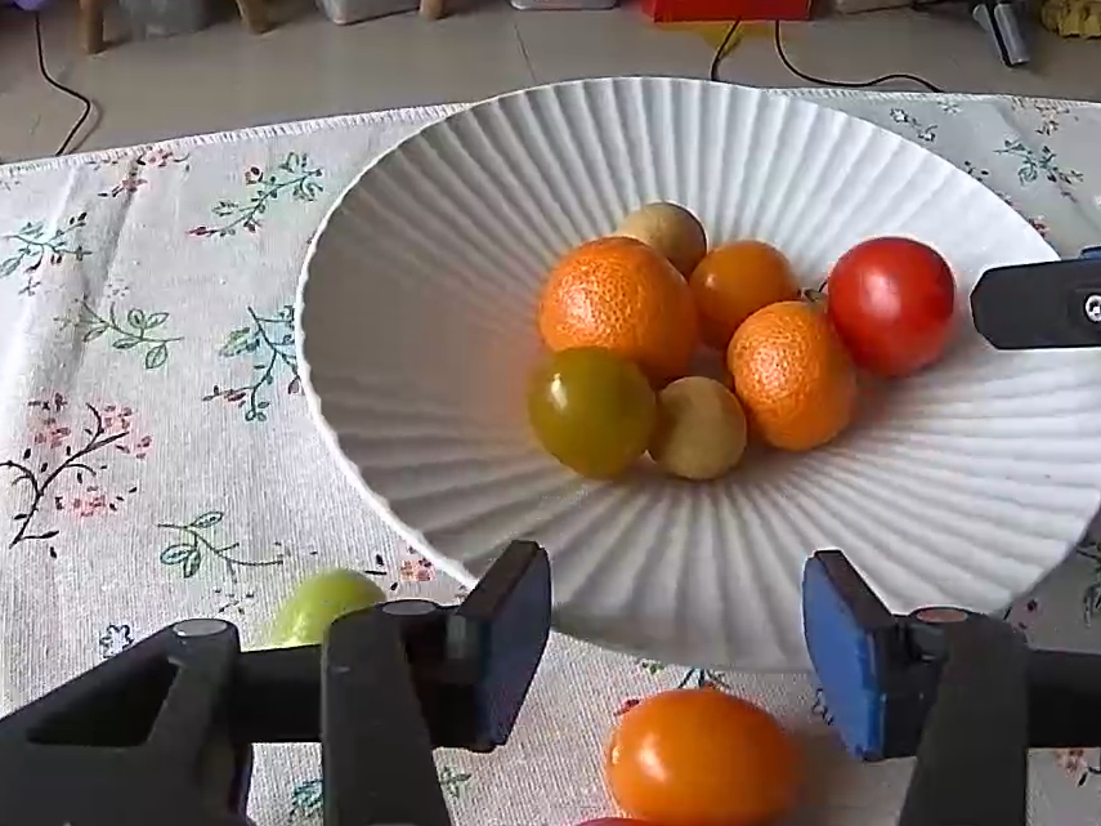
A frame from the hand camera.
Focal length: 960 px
- Would a gripper moving from the red tomato at pixel (x=886, y=290) to the yellow-green tomato at pixel (x=592, y=413) need to go rightward in the frame?
A: yes
B: no
- B
- Going sideways from the right border of the picture to the red tomato at pixel (x=886, y=290), would the path cross the yellow-green tomato at pixel (x=592, y=413)'s horizontal position?
A: yes
B: no
- B
- Viewed upside down, would the red tomato at pixel (x=886, y=290) look lower in the photo than the tan round fruit at pixel (x=701, y=431)?
A: yes
B: no
- A
